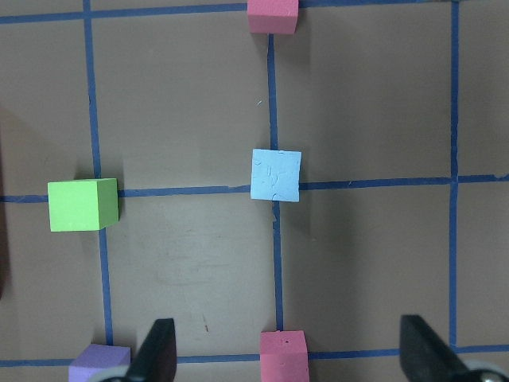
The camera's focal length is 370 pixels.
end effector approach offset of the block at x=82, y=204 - 12 inches
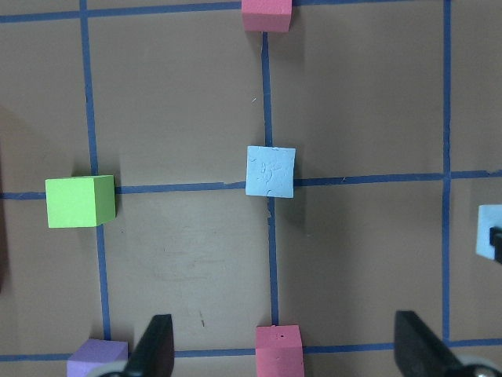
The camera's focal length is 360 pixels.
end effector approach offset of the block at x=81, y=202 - 12 inches
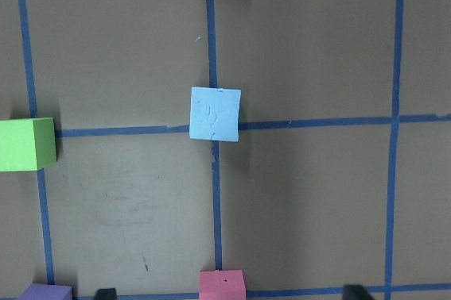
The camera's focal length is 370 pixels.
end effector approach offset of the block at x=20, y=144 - 12 inches
